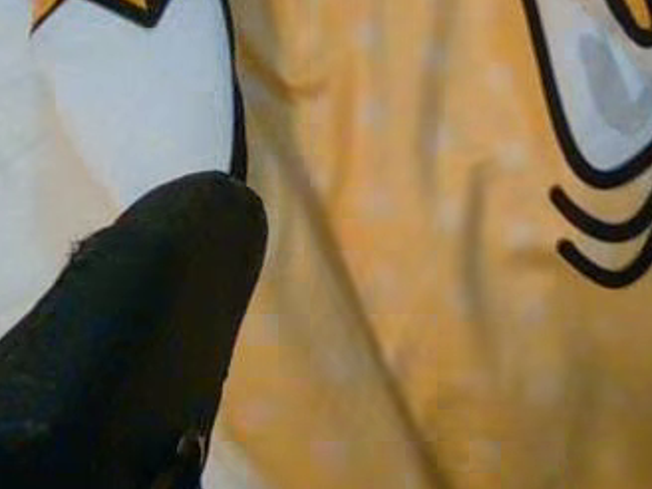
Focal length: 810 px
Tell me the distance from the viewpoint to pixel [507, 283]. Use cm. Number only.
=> 26.6
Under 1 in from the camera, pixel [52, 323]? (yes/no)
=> no
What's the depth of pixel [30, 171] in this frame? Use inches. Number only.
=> 14.2
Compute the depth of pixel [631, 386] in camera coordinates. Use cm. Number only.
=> 27.1
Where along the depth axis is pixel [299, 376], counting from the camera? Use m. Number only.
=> 0.272
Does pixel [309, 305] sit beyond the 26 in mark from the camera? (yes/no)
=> no
